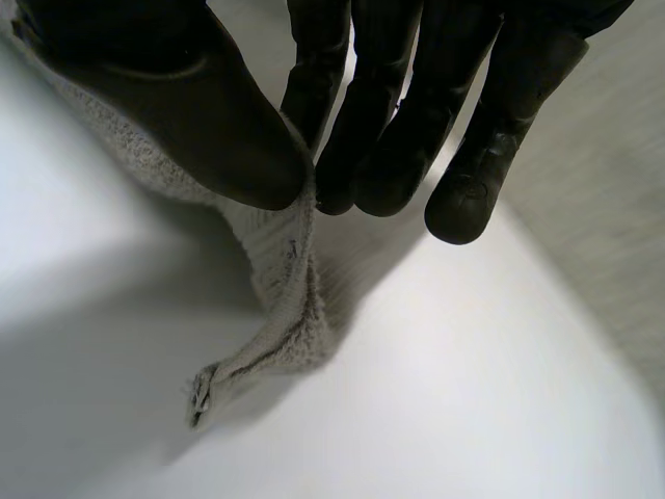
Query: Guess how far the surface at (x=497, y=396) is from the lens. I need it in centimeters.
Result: Estimated at 36.2 centimeters.
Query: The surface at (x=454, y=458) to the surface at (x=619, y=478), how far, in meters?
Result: Close to 0.256 meters.
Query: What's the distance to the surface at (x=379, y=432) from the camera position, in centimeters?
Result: I'd estimate 27.1 centimeters.
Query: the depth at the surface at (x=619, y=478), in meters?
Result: It's roughly 0.417 meters from the lens.
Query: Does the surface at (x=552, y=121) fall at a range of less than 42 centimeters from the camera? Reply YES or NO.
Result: NO
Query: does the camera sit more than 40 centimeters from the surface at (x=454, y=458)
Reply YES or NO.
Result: NO
